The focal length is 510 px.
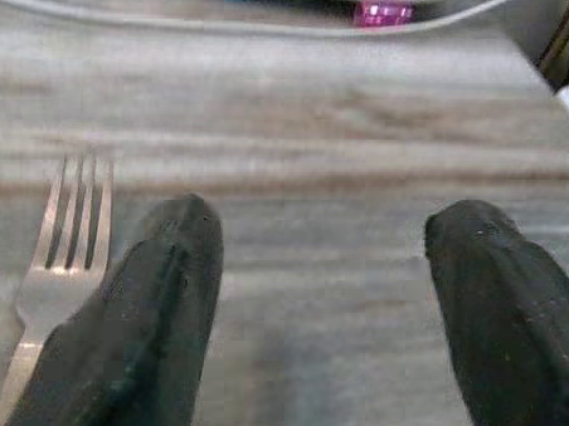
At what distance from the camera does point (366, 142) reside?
0.715 ft

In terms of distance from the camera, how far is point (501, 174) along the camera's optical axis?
0.21 meters

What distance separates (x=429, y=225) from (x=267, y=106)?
13.7cm

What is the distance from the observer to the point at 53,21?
0.26 metres

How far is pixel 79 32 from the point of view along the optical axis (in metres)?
0.26

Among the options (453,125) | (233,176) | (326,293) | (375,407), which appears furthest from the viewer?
(453,125)

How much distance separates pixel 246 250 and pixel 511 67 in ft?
0.71

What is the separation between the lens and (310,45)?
0.917 ft

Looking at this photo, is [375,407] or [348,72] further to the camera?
[348,72]

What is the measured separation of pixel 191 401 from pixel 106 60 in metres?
0.20

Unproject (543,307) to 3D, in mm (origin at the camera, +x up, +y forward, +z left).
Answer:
(-12, 67, -34)

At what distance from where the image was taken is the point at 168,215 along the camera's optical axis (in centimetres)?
9.0

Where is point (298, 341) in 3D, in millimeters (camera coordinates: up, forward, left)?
(-35, 143, -4)

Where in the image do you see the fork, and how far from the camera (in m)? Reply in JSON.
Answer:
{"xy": [72, 233], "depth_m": 0.160}

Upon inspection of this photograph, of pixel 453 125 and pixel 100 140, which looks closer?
pixel 100 140

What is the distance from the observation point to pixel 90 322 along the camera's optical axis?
2.56 inches

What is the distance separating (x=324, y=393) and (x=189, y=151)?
107mm

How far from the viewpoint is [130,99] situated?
21.8 centimetres
